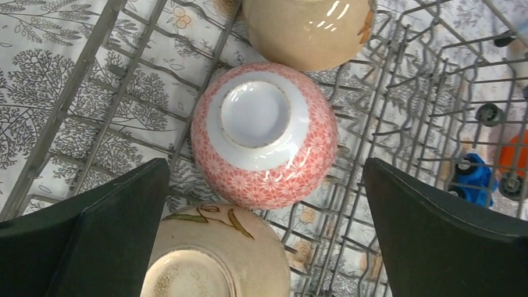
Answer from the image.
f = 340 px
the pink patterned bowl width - 10 cm
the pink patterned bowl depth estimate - 21 cm
